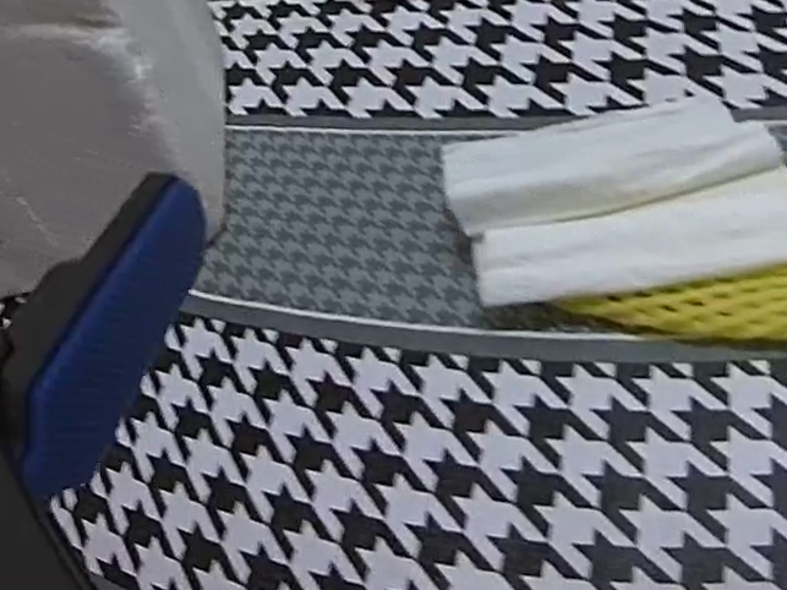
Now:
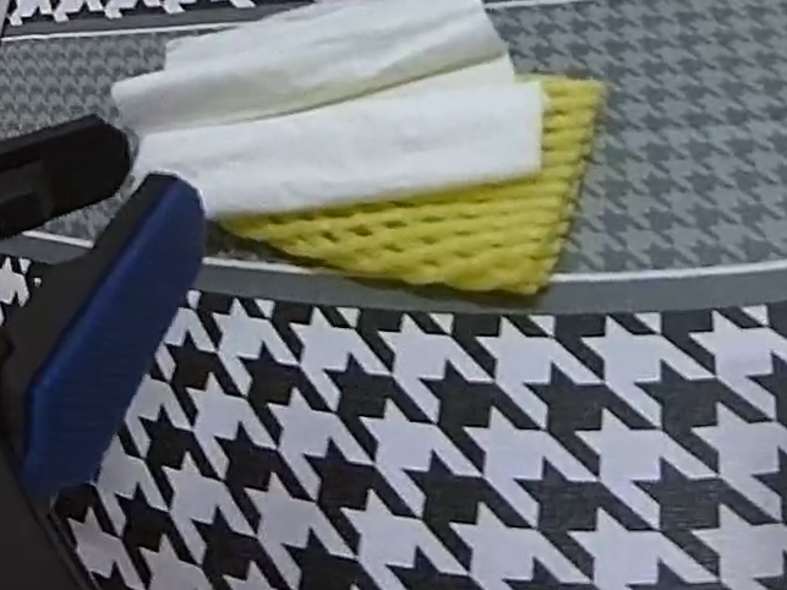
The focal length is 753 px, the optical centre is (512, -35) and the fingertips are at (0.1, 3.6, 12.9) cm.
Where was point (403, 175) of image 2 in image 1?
[732, 258]
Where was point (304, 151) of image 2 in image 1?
[641, 242]
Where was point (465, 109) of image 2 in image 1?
[768, 207]
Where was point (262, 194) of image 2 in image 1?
[611, 278]
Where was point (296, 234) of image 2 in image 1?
[636, 308]
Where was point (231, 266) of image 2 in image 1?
[565, 338]
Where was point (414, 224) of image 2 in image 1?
[738, 295]
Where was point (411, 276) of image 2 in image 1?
[738, 333]
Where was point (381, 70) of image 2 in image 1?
[691, 177]
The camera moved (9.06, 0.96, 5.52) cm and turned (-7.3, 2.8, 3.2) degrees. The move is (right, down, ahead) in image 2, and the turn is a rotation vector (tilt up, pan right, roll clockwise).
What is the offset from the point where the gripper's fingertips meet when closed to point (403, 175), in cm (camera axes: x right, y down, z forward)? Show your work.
Same point in image 1: (732, 258)
Lens distortion: too large to triangulate
Depth ~ 18.1 cm
Right of the camera ~ -2.7 cm
Down from the camera ~ 5.2 cm
Offset = (right, down, depth) - fingertips = (-2.7, 5.2, 18.1) - (0.1, 3.6, 12.9) = (-2.8, 1.6, 5.2) cm
Would closing now pinch that exact spot? no
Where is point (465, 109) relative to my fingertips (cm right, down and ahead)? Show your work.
Same point in image 1: (768, 207)
Lens distortion: too large to triangulate
Depth ~ 19.1 cm
Right of the camera = (x - centre x) * depth / focal length = (465 - 512) * 19.1 / 753 = -1.2 cm
Down from the camera = (y - centre y) * depth / focal length = (109 - (-35)) * 19.1 / 753 = 3.7 cm
Offset = (right, down, depth) - fingertips = (-1.2, 3.7, 19.1) - (0.1, 3.6, 12.9) = (-1.3, 0.1, 6.2) cm
Would closing now pinch that exact spot? no
